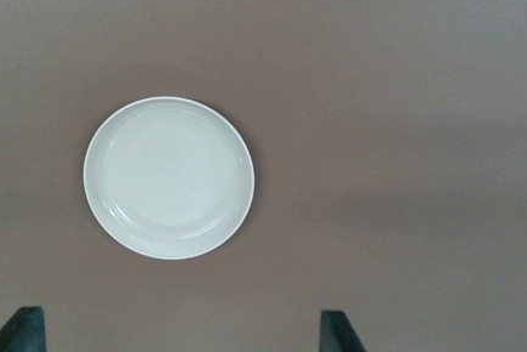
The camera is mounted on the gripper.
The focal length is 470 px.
[request] What's the distance to the beige plate at pixel column 169, row 177 from the camera position (mm)?
[reply] ~564 millimeters
[request] Let's figure out how wide the beige plate at pixel column 169, row 177 is. I need it in mm.
[reply] ~200 millimeters
